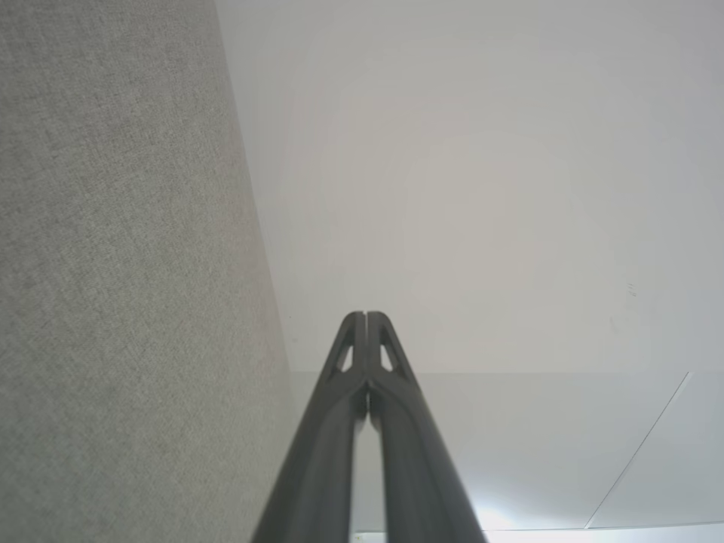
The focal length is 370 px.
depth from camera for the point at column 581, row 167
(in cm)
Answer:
~50.6 centimetres.
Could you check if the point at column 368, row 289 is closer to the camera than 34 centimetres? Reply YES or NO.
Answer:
NO.
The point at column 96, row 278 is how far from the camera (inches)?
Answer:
~6.7 inches.
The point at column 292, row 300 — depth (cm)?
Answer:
~74.1 centimetres.
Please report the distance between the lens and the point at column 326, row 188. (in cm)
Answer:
~58.6 centimetres.
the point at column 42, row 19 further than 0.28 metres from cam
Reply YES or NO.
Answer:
NO.
